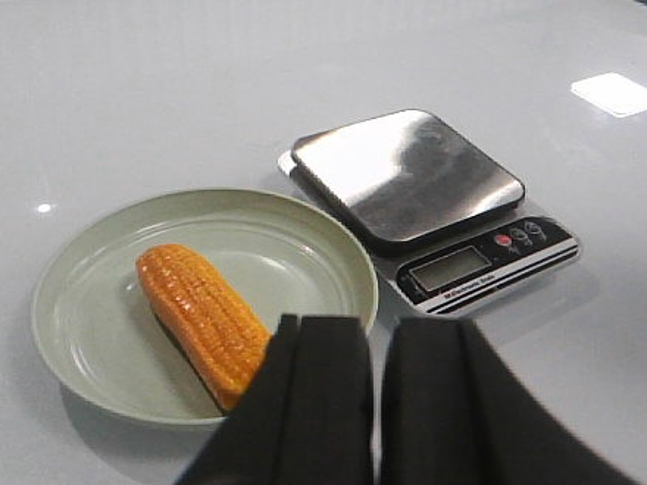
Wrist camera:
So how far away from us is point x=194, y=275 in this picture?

Somewhere near 42.3cm.

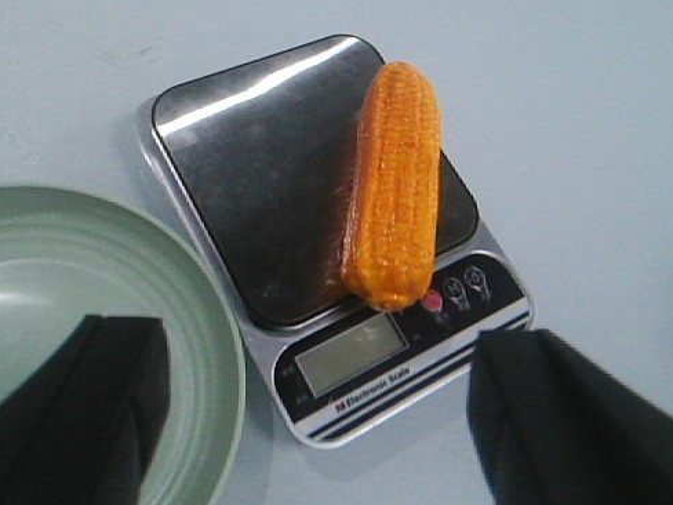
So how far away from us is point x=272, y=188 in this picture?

Somewhere near 33.7cm.

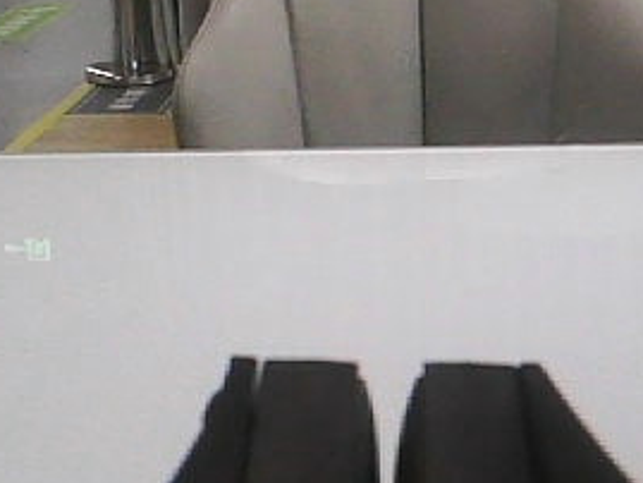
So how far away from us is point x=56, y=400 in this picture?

Somewhere near 55.4cm.

